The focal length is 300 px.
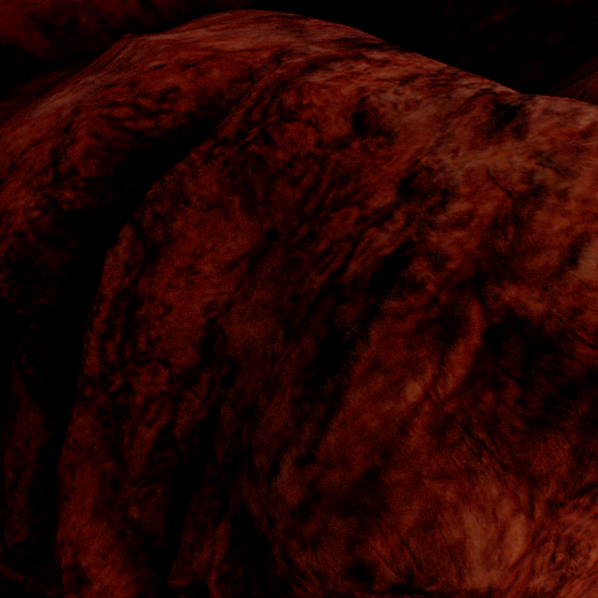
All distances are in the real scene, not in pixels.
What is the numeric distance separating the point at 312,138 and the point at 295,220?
0.56m

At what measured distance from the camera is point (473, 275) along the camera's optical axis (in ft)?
4.57

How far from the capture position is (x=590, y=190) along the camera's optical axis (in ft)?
4.64

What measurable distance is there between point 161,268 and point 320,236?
100 cm

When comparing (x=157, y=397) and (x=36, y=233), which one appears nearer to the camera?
(x=157, y=397)

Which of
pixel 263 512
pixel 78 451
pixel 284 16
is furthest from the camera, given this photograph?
pixel 284 16

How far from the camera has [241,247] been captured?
184cm

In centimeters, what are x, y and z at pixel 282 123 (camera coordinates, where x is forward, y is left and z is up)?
(188, 10, 110)

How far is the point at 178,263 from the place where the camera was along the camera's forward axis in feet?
5.99

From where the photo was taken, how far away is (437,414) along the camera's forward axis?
3.76 ft

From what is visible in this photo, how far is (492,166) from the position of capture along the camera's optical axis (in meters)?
1.61

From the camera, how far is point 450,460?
1.08 metres

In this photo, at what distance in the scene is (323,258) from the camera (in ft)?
5.59

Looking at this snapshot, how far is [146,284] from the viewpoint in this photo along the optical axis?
1.85 meters

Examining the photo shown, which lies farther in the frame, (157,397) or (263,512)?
(157,397)

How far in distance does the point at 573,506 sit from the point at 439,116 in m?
2.16

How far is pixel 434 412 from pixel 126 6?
18.1 feet

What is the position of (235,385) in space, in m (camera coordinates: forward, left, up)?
(1.72, 0.36, -0.50)

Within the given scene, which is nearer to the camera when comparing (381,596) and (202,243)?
(381,596)

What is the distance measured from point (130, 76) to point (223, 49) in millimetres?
771

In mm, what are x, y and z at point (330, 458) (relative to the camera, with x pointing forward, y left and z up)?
(1204, -126, -642)

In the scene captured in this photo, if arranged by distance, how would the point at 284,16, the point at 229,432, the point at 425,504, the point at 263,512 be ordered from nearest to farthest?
the point at 425,504
the point at 263,512
the point at 229,432
the point at 284,16

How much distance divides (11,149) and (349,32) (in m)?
3.35
